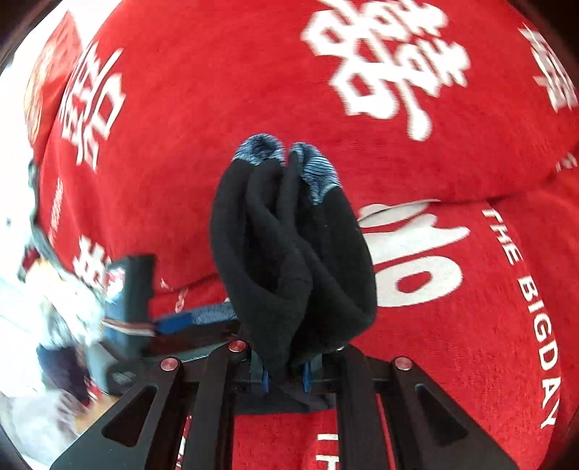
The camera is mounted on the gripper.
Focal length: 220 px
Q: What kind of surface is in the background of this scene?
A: The background is a soft, rumpled red fabric with white patterns and letters on it.
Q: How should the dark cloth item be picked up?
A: Pinch a fold of the fabric firmly and lift it slowly so it doesn't slip out.
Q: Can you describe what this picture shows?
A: A gripper is at a bunched-up black cloth item with blue patterned ends, in front of a red fabric with white designs and lettering.
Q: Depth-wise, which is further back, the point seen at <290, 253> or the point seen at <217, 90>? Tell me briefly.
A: The point seen at <217, 90>, it's more distant.
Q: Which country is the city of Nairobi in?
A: Kenya
